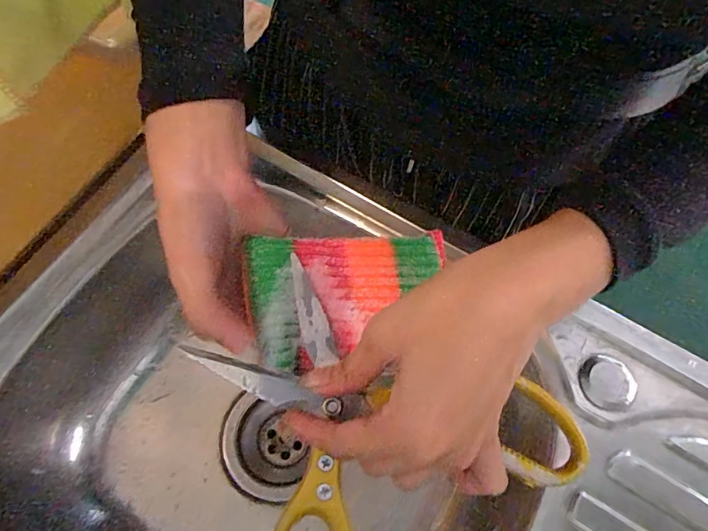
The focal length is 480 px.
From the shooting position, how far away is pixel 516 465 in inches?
9.10

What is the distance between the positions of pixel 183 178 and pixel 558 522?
0.316 m

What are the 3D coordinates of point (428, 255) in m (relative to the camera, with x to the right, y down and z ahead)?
(0.044, -0.006, 0.283)

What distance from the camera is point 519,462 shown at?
9.10 inches

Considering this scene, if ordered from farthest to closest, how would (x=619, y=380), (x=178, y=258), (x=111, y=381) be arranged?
(x=111, y=381) > (x=619, y=380) > (x=178, y=258)

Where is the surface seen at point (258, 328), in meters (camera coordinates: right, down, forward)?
(-0.050, 0.033, 0.255)

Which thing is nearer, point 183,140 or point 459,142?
point 183,140

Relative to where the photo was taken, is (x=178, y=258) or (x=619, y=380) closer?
(x=178, y=258)

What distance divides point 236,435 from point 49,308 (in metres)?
0.193

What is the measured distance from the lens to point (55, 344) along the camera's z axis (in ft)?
1.238

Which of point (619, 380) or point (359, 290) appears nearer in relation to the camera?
point (359, 290)

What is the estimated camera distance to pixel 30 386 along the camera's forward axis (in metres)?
0.370

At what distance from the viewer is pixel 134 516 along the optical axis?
40.9 cm

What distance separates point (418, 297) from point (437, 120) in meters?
0.199

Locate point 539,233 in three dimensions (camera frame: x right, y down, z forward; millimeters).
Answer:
(75, -13, 196)

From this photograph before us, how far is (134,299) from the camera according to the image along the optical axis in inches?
16.73

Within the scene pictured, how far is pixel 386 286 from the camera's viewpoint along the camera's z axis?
0.270 m

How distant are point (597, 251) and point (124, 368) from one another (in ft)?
1.301

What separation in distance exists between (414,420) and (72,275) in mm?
307

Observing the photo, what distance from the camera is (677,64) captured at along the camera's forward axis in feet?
0.902

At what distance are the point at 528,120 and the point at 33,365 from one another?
1.330ft

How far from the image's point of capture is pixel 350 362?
227 millimetres

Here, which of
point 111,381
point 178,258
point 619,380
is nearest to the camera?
point 178,258
